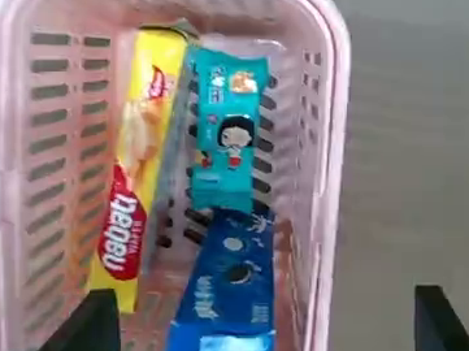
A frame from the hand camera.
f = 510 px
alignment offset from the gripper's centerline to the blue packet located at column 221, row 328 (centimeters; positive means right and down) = -3.3, 7.0
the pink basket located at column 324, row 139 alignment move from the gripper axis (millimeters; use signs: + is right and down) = 22, -26
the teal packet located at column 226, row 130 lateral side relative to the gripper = left
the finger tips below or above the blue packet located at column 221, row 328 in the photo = above
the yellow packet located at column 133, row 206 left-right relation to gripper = left
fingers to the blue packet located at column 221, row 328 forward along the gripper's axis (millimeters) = 101
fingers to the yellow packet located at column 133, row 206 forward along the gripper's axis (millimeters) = 179
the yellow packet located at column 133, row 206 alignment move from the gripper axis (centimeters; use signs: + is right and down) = -10.4, 2.8
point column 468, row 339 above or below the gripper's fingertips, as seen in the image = below
